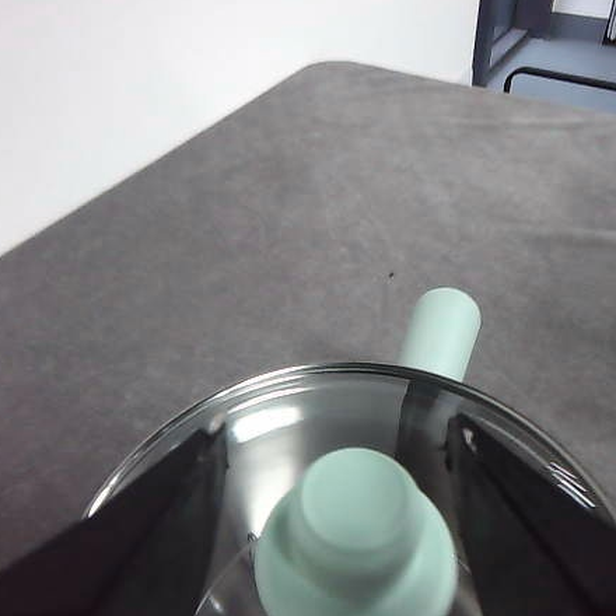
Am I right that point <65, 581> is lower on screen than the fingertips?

yes

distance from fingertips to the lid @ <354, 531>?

3.0 centimetres

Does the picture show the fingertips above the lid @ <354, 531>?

yes

